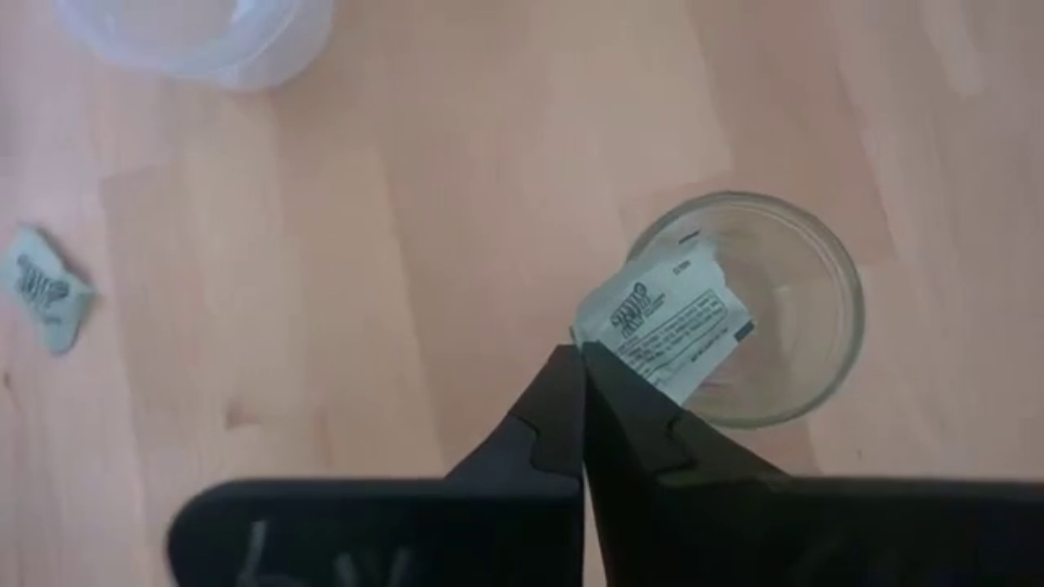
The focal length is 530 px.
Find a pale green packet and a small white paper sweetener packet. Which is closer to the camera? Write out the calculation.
Pale green packet: pixel (49, 291), depth ≈ 24.9 cm
Small white paper sweetener packet: pixel (664, 315), depth ≈ 12.0 cm
Comparison: 12.0 < 24.9
Closer to the camera: small white paper sweetener packet
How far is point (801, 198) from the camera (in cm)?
20.2
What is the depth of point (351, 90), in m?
0.236
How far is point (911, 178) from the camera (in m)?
0.197
